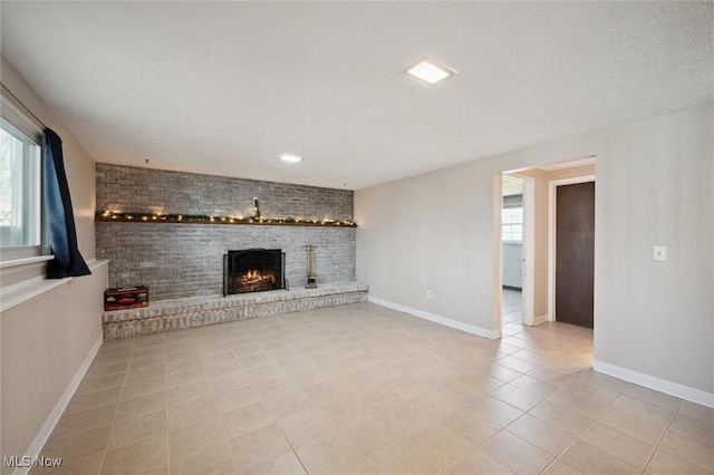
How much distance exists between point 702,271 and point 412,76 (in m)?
2.85

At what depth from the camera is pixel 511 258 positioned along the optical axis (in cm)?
793

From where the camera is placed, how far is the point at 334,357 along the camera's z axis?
3459mm

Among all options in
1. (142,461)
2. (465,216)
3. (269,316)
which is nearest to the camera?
(142,461)

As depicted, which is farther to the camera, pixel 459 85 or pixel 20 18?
pixel 459 85

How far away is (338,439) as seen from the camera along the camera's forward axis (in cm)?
205

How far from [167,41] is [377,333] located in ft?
12.4

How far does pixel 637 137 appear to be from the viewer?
9.30 feet

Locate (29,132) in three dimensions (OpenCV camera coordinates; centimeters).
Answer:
(-237, -76, 221)

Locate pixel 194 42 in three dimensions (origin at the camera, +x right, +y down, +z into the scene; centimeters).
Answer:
(-90, -108, 170)

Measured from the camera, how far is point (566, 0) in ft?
4.61

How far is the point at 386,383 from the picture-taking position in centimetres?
285

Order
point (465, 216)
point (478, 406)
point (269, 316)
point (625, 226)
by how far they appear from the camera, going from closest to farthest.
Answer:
1. point (478, 406)
2. point (625, 226)
3. point (465, 216)
4. point (269, 316)

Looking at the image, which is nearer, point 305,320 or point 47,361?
point 47,361

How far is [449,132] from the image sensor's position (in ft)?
10.3

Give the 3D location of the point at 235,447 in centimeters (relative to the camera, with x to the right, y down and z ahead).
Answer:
(-79, 137, 199)

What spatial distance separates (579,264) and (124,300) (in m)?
6.66

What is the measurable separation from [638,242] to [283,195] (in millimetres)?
5280

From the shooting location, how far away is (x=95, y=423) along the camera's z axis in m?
2.22

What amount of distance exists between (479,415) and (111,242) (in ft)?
17.1

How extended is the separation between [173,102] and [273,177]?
3104 mm

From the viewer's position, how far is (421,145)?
3.60m

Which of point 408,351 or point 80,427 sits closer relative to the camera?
point 80,427
